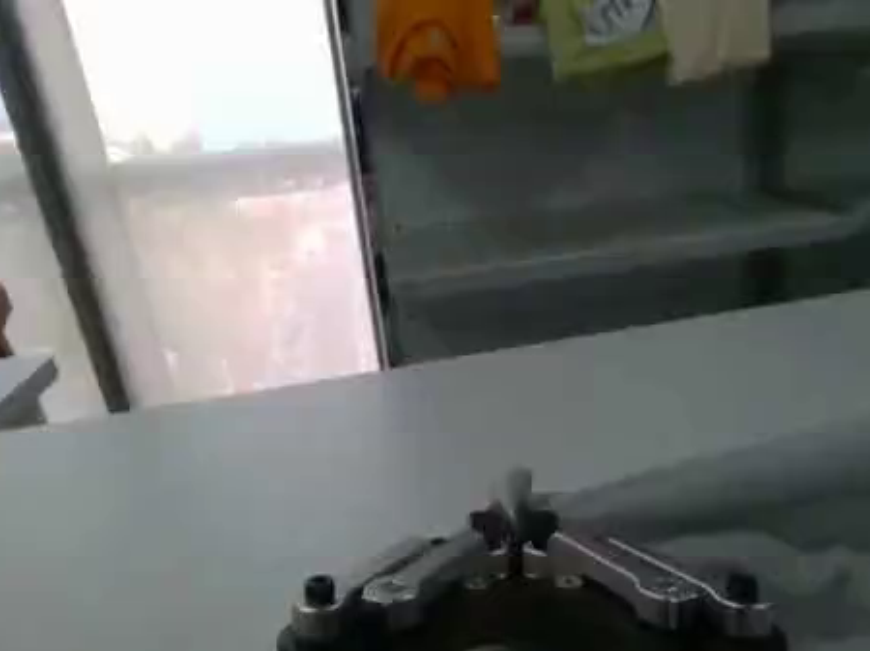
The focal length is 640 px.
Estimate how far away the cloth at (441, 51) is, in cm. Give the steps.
Actual size ≈ 18.0 cm
Opposite edges: (377, 51), (497, 51)
Apparent size = 497 − 377 = 120 px
Depth = focal length × actual size / apparent size = 640 × 18.0 / 120 = 96.0 cm
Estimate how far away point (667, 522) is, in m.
0.32
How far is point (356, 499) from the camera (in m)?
0.36
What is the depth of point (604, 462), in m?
0.37
